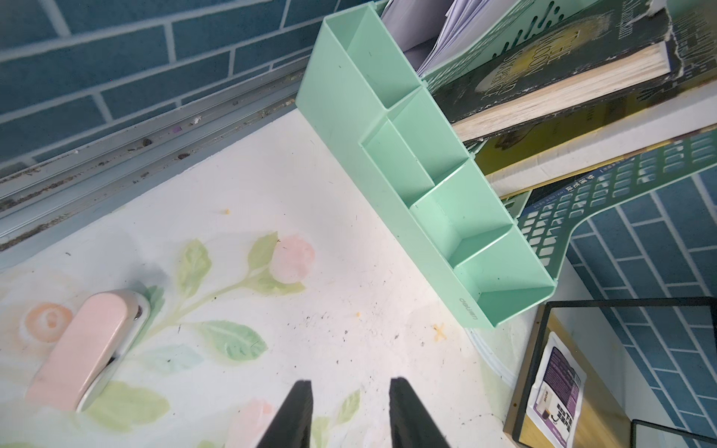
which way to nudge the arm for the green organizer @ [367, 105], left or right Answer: right
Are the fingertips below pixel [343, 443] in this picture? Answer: no
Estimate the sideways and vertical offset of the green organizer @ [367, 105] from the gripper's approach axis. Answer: right by 1.5 cm; up by 8.7 cm
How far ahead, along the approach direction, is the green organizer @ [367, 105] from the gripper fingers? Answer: 18.3 cm
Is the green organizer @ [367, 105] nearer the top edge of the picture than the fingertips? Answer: yes
